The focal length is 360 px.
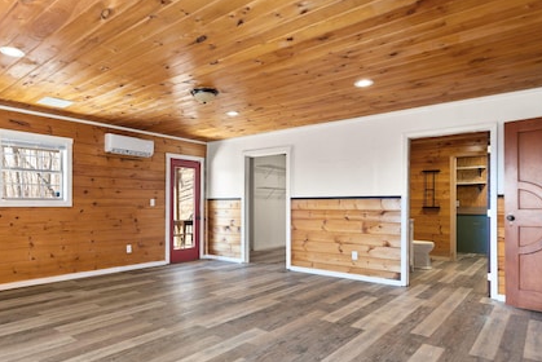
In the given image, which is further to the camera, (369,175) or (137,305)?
(369,175)

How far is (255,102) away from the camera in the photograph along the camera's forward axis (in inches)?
177

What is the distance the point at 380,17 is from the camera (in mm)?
2566

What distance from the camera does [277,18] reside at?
2.51 m

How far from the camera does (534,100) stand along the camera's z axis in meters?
4.36

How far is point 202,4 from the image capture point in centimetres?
227

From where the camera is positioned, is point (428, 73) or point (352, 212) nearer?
point (428, 73)

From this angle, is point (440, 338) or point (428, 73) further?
point (428, 73)

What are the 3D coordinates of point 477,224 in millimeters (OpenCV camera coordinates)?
(4409, 979, 8426)

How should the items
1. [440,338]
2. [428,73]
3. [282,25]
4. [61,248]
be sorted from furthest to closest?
[61,248] → [428,73] → [440,338] → [282,25]

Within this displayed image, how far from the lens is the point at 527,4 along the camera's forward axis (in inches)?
99.1

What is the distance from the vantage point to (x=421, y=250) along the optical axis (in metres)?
6.47

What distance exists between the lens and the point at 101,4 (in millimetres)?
2183

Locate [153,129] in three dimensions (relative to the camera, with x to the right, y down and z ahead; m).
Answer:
(-2.04, -0.87, 6.00)

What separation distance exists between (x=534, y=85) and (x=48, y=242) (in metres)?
6.10

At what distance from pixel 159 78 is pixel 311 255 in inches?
141

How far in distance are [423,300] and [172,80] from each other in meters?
3.67

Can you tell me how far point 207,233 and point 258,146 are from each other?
6.76ft

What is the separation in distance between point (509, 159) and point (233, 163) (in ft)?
13.7

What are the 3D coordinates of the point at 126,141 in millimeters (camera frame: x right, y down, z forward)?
(-2305, -618, 5468)

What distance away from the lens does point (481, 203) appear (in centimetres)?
852

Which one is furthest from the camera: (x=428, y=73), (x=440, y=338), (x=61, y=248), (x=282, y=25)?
(x=61, y=248)

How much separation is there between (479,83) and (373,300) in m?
2.54
